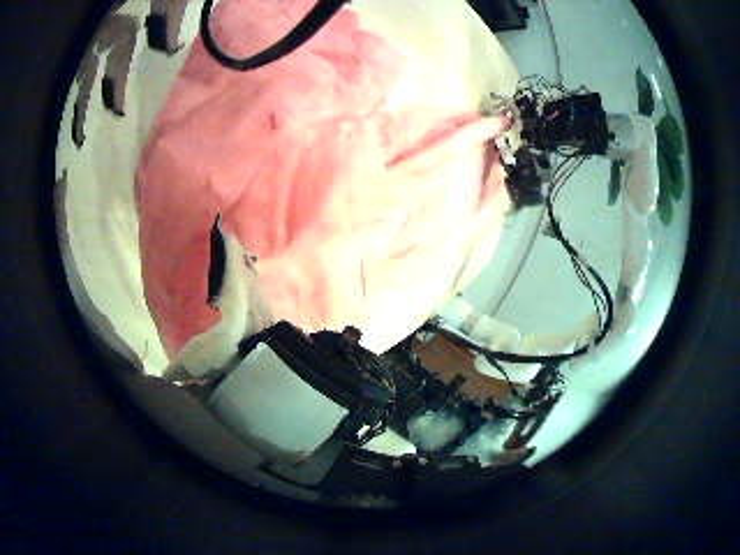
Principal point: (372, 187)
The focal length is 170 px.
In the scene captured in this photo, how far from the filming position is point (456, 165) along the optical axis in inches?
10.20

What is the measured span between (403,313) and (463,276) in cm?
28.2

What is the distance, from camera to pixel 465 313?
1.461ft

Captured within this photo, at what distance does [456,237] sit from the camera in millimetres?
339

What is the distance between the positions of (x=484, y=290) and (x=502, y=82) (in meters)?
1.482

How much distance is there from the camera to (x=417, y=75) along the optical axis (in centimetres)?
17.0

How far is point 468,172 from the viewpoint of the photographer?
11.43 inches

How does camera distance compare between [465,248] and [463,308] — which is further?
[463,308]

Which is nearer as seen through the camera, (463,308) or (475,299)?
(463,308)

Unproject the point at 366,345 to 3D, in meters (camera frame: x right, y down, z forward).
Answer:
(-0.012, 0.317, 0.272)

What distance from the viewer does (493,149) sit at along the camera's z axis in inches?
13.77

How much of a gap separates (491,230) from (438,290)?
30.4 centimetres

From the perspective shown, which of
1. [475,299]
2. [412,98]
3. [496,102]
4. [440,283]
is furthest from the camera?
[475,299]

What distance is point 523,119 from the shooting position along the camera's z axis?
0.224m

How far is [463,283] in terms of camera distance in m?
0.516

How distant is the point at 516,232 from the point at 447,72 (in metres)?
1.212

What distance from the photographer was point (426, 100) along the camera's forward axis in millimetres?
187

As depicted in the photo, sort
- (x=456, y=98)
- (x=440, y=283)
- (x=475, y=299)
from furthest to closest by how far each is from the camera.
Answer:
(x=475, y=299) > (x=440, y=283) > (x=456, y=98)

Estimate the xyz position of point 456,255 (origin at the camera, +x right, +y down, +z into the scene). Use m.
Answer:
(0.198, 0.161, 0.373)

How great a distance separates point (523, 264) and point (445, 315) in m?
0.890

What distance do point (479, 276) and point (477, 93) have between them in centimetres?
143.1

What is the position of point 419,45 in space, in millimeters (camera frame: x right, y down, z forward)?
(54, -162, 160)
